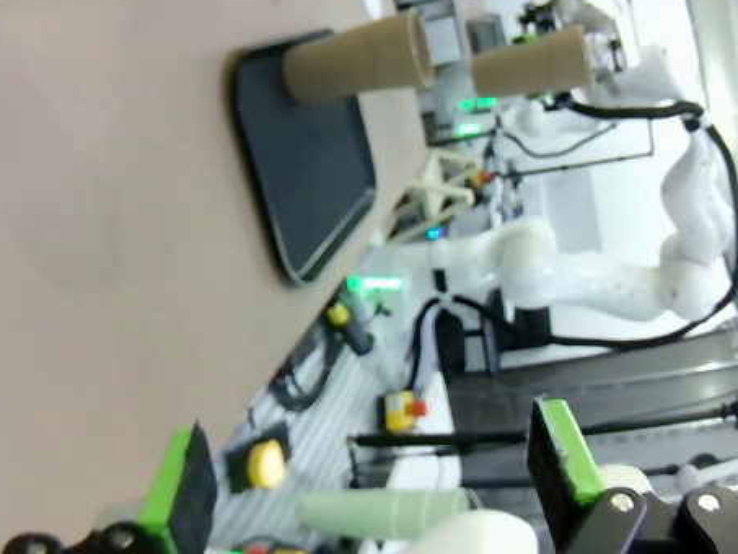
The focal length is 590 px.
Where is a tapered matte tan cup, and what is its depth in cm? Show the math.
Pixel: (383, 54)
Edges: (349, 31), (363, 91)
Apparent span = √((363 − 349)² + (91 − 31)²) = 62 px
Real span ≈ 6.8 cm
Depth = focal length × real span ÷ apparent span = 590 × 6.8 ÷ 62 = 64.7 cm
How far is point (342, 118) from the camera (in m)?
0.83
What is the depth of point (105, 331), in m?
0.38
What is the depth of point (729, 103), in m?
3.78
